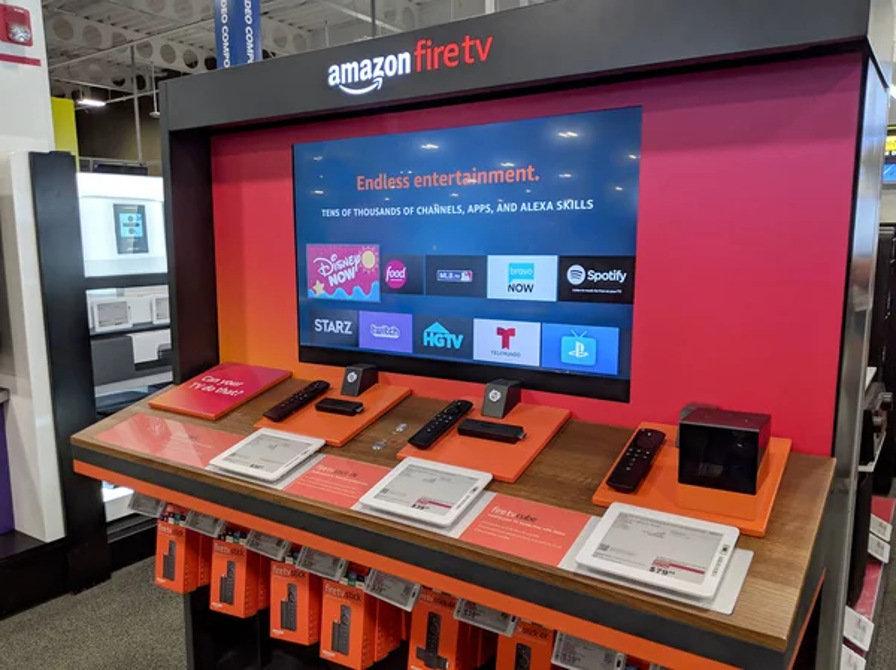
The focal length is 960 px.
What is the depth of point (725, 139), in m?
1.120
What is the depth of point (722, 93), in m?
1.117
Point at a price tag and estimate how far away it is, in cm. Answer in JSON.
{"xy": [484, 617], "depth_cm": 118.1}
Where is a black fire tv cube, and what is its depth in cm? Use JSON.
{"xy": [722, 449], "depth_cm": 99.1}
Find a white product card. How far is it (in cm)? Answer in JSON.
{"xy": [713, 605], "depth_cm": 88.6}
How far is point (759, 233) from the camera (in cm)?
110.9
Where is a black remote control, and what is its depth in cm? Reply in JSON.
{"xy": [297, 402], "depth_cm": 138.6}
